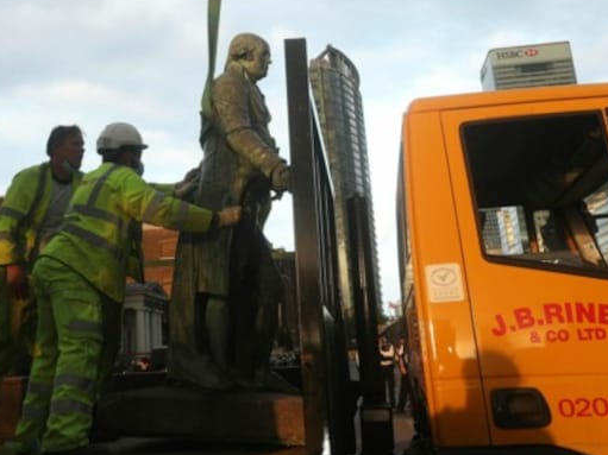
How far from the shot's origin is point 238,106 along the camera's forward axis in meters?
3.06

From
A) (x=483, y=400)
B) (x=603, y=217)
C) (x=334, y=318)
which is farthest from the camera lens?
(x=334, y=318)

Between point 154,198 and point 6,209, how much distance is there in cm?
139

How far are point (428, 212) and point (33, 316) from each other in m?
2.75

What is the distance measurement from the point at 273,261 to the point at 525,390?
4.95ft

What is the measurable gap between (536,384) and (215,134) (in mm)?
2135

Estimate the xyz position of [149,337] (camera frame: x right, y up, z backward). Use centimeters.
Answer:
(-428, -309, -1555)

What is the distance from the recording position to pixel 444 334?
2.33 metres

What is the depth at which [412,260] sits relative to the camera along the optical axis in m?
2.58

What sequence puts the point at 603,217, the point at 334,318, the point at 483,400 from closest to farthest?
the point at 483,400, the point at 603,217, the point at 334,318

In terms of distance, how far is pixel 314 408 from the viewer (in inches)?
81.4

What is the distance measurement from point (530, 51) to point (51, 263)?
72371mm

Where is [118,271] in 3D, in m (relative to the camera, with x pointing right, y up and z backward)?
(-0.99, -0.24, -3.00)

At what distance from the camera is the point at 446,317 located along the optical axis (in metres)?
2.34

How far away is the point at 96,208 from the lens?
9.90ft

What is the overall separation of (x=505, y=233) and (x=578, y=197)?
55 centimetres

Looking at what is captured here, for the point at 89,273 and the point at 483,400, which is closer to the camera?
the point at 483,400

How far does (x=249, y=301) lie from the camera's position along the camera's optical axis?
2956mm

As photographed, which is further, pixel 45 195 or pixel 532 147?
pixel 45 195

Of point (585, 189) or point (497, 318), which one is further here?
point (585, 189)

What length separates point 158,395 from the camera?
99.9 inches

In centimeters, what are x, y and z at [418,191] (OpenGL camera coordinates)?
(55, 17, -257)

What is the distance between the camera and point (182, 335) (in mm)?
2821
